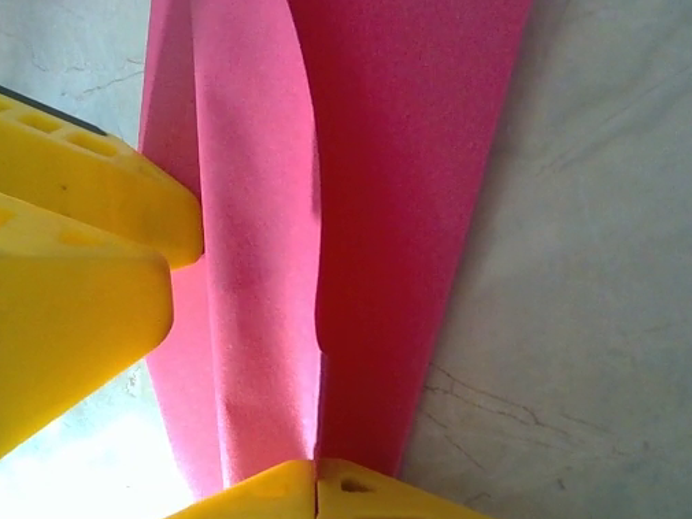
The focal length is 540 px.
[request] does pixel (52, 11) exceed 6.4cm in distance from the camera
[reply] yep
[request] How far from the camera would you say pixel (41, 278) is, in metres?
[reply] 0.067m
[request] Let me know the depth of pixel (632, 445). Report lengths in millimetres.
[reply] 68mm
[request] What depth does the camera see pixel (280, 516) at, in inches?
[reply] 2.7in
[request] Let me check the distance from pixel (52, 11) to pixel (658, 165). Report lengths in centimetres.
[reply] 16.7cm
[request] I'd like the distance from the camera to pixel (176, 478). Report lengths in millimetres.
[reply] 139mm
